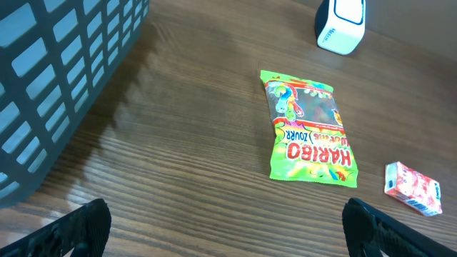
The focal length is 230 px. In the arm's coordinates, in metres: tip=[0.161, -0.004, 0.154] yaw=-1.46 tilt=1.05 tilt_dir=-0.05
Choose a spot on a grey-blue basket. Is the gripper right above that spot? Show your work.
Grey-blue basket: pixel (68, 38)
Spot straight below the gripper: (181, 249)
Error right in the picture ≈ -0.113 m
Error up in the picture ≈ 0.125 m
Picture right, in the arm's axes = (cos(yaw), sin(yaw)) = (cos(-1.46), sin(-1.46)) = (0.111, -0.994)
Picture up, in the arm's axes = (-sin(yaw), cos(yaw)) = (0.994, 0.111)
Move = error right × picture right + error up × picture up = -0.113 × (0.111, -0.994) + 0.125 × (0.994, 0.111) = (0.112, 0.126) m
New position = tip + move = (0.161, -0.004) + (0.112, 0.126) = (0.273, 0.122) m
Distance to move = √(0.112² + 0.126²) = 0.169 m
Lined up (within 0.02 m)? 0.169 ≥ 0.02, so no
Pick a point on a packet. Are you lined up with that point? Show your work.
Packet: pixel (311, 156)
Spot straight below the gripper: (181, 249)
Error right in the picture ≈ 0.161 m
Error up in the picture ≈ 0.117 m
Picture right, in the arm's axes = (cos(yaw), sin(yaw)) = (cos(-1.46), sin(-1.46)) = (0.111, -0.994)
Picture up, in the arm's axes = (-sin(yaw), cos(yaw)) = (0.994, 0.111)
Move = error right × picture right + error up × picture up = 0.161 × (0.111, -0.994) + 0.117 × (0.994, 0.111) = (0.134, -0.147) m
New position = tip + move = (0.161, -0.004) + (0.134, -0.147) = (0.295, -0.151) m
Distance to move = √(0.134² + (-0.147)²) = 0.199 m
Lined up (within 0.02 m)? 0.199 ≥ 0.02, so no
